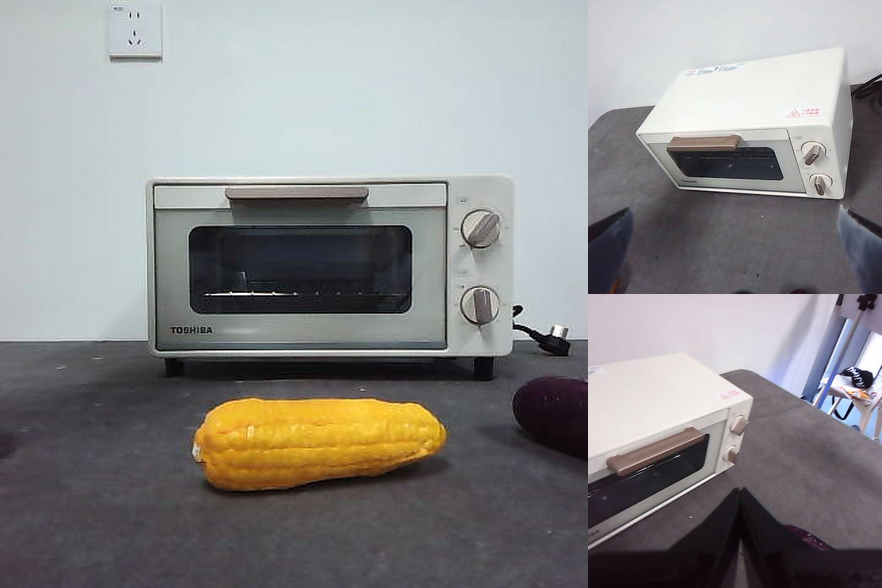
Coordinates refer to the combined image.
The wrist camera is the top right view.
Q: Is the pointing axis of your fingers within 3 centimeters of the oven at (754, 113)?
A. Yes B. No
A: B
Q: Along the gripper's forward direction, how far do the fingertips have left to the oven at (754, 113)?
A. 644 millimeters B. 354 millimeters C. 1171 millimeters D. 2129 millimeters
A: B
